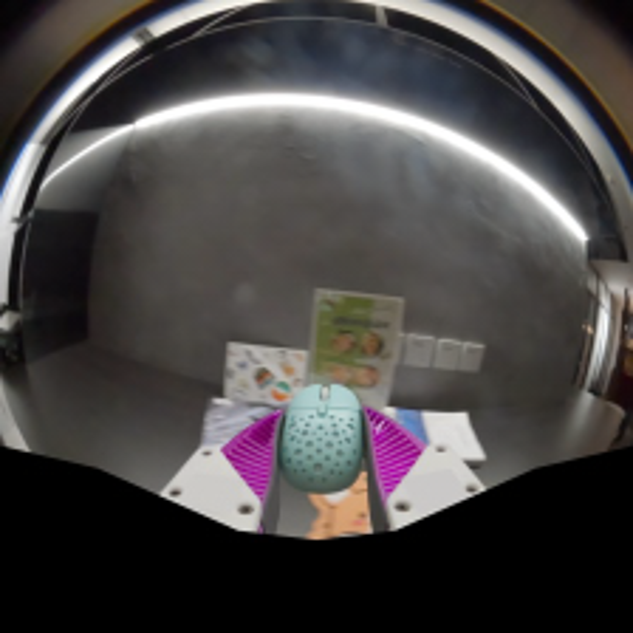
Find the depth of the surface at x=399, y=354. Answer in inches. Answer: Close to 26.4 inches.
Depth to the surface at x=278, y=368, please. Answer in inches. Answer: 25.2 inches.
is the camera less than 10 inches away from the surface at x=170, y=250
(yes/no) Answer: no
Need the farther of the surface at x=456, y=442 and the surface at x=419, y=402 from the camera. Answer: The surface at x=419, y=402 lies farther out.
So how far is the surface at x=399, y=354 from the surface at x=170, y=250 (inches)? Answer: Roughly 29.4 inches.
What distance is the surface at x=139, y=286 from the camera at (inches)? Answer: I'd say 25.5 inches.
